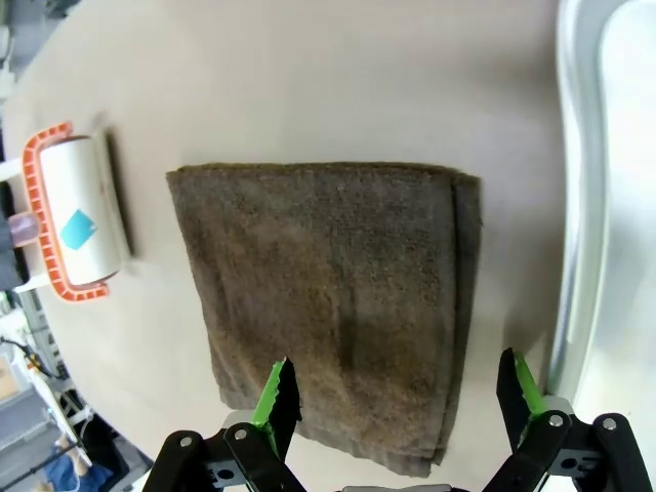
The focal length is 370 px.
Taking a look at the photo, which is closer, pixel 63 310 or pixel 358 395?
pixel 358 395

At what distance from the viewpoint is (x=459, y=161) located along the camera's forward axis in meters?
0.126

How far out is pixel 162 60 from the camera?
19.0 cm

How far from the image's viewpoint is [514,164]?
11.6 centimetres

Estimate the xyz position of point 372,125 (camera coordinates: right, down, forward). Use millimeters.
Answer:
(20, -52, 140)

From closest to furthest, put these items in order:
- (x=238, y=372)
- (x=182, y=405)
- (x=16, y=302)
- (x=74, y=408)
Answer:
(x=238, y=372), (x=182, y=405), (x=16, y=302), (x=74, y=408)

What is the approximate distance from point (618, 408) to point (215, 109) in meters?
0.241

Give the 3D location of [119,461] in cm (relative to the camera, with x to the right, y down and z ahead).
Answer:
(-139.5, 140.7, 203.3)

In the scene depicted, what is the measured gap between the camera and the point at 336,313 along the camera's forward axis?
169 mm

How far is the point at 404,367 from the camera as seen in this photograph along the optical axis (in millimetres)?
158

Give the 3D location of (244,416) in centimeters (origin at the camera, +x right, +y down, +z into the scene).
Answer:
(-2.3, 4.7, 10.1)

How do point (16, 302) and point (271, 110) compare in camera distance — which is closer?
point (271, 110)

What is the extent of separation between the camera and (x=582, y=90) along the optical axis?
80 millimetres

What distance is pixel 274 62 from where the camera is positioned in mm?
153

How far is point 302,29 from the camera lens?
14.0cm

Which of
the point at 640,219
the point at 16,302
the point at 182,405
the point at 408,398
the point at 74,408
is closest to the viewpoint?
the point at 640,219

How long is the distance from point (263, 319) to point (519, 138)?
0.148 metres

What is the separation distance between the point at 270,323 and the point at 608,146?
0.173m

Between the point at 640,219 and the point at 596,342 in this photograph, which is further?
the point at 596,342

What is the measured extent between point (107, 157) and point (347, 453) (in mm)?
268

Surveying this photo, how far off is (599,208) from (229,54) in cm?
17.4

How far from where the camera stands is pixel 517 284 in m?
0.128

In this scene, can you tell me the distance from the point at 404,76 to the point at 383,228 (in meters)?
0.059
